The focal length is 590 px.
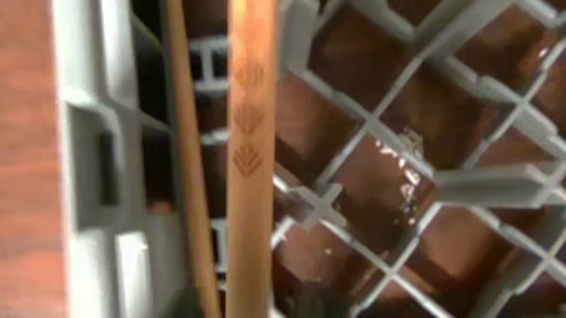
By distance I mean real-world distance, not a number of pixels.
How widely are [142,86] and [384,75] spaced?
3.77 inches

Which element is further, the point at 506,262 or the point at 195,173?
the point at 506,262

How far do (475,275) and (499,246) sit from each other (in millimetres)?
14

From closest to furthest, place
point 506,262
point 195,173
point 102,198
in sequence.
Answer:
point 102,198
point 195,173
point 506,262

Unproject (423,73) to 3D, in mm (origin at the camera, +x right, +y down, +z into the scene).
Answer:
(54, -34, 233)

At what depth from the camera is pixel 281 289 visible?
0.227 metres

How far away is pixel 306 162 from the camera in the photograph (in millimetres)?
231

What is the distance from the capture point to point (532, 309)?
224mm

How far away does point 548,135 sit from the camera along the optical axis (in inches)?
8.63

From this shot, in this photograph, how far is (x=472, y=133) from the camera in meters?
0.232

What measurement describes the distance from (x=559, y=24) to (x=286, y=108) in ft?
0.344

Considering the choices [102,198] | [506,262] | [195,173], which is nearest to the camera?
[102,198]

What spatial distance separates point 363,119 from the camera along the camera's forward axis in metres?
0.227

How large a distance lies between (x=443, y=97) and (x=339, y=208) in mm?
59

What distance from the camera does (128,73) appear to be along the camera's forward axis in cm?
16.7

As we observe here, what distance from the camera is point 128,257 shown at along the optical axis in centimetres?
15.1

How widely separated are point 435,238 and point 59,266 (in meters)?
0.145

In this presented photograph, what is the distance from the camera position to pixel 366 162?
23.1cm

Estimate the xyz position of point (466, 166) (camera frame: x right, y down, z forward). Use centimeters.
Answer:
(6.7, 0.2, 22.4)

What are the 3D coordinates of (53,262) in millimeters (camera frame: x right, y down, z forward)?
(-89, 40, 227)

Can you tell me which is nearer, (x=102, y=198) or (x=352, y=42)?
(x=102, y=198)

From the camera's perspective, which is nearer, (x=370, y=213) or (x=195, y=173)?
(x=195, y=173)

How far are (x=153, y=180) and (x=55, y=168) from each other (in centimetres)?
6.6
